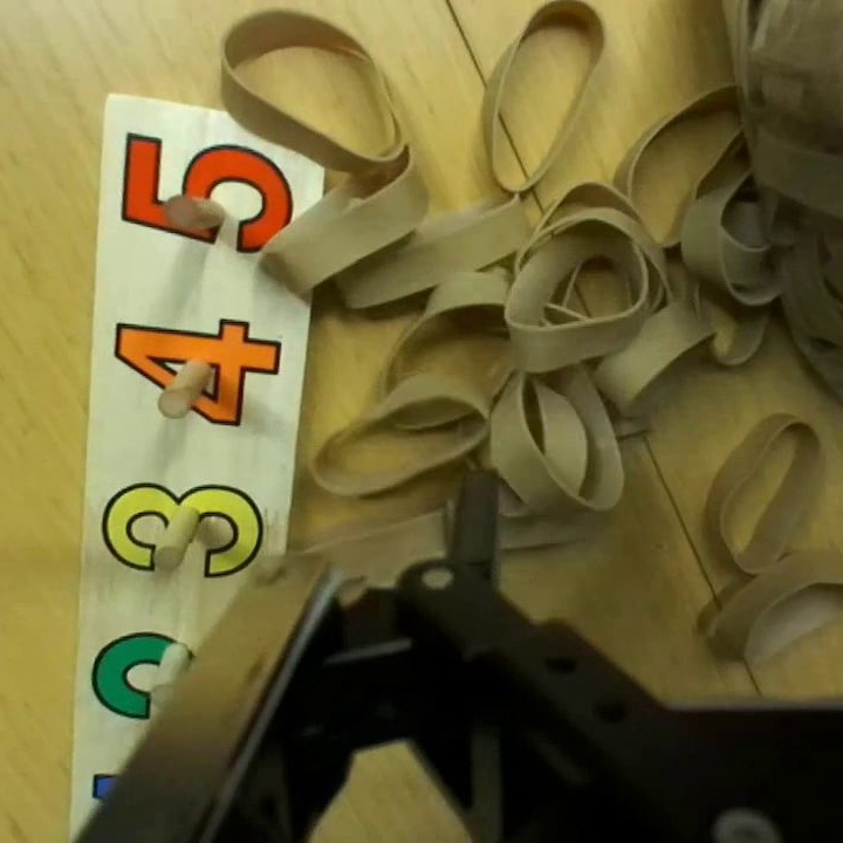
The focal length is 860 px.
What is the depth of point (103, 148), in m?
0.214
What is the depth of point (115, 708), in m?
0.245
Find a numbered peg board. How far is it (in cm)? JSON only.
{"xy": [191, 306], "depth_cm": 22.4}
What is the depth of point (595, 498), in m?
0.258
